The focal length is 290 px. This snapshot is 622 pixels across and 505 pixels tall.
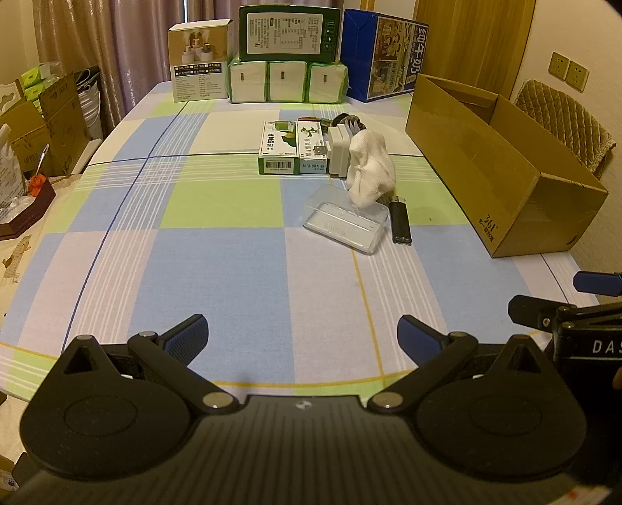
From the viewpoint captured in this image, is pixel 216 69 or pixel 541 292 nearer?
pixel 541 292

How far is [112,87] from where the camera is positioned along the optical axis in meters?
1.19

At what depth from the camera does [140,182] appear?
37.4cm

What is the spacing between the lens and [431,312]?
25.9 cm

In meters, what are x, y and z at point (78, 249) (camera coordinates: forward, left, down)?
(0.278, 0.275, 0.003)

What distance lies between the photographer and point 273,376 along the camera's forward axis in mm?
211

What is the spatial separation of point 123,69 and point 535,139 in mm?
1818

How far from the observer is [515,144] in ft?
1.46

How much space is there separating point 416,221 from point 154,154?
419 millimetres

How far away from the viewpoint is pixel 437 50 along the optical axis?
0.69 metres

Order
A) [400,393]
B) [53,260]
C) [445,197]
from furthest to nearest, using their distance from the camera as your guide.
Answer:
[445,197]
[53,260]
[400,393]

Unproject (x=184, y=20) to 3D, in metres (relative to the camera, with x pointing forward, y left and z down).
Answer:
(1.057, 0.609, -1.168)

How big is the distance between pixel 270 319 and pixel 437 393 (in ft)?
0.65

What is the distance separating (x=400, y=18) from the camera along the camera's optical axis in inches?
19.74

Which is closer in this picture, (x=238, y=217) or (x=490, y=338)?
(x=490, y=338)

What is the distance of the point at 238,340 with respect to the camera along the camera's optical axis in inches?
9.05

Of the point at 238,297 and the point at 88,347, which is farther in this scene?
the point at 238,297

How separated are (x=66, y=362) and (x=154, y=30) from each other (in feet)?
5.62

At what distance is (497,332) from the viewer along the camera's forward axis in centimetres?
24.3

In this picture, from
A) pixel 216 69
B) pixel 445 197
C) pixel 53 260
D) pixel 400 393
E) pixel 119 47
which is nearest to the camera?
pixel 400 393

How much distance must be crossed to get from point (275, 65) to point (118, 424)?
627mm

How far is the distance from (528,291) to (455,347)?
305 mm

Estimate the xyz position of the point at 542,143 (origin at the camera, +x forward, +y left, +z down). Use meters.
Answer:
(0.371, -0.436, -0.188)
